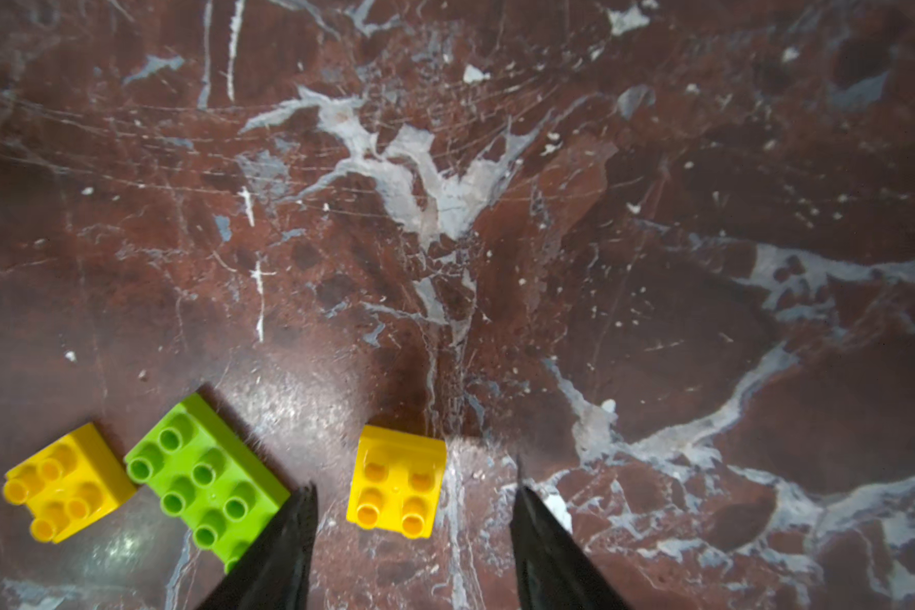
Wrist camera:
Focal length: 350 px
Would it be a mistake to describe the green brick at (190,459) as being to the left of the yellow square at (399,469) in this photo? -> no
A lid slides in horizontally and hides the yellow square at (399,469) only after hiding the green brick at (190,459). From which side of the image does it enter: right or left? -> left
